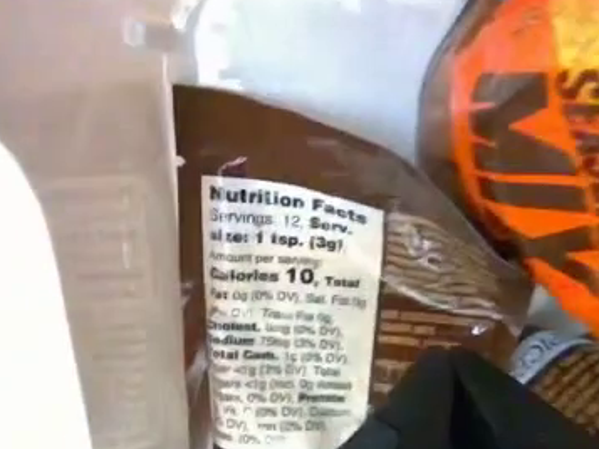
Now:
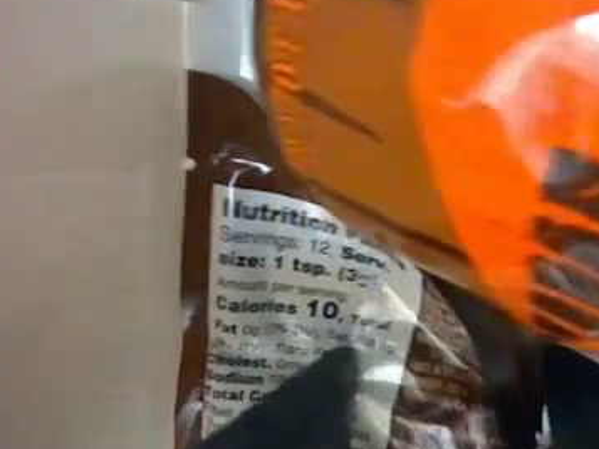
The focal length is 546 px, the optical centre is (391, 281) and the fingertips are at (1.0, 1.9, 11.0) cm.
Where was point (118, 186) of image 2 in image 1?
[118, 187]
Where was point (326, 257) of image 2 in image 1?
[297, 229]
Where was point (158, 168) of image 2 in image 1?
[152, 169]
